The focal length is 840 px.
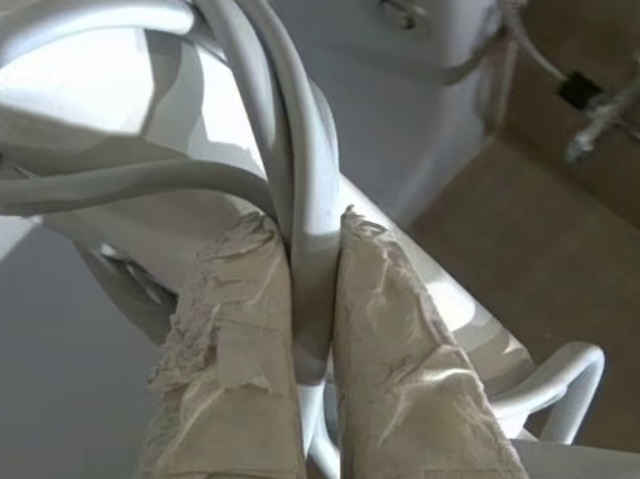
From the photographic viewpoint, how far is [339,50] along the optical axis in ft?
2.630

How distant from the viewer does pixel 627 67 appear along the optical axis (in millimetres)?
857

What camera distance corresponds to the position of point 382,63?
2.737 feet

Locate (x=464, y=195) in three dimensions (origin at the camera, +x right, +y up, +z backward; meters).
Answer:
(0.194, 0.059, -1.191)

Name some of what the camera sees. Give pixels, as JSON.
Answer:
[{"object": "wrapped cord", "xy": [128, 181]}]

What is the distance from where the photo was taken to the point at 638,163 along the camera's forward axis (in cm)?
104.3

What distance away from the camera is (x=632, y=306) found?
112.9 centimetres

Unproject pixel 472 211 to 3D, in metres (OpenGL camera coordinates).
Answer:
(0.204, 0.037, -1.182)

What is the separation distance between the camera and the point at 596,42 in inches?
34.38

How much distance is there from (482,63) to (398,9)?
200 millimetres

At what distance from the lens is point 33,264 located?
1.820ft

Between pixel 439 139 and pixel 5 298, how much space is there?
60.9cm

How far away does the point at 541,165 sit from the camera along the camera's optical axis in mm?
1196
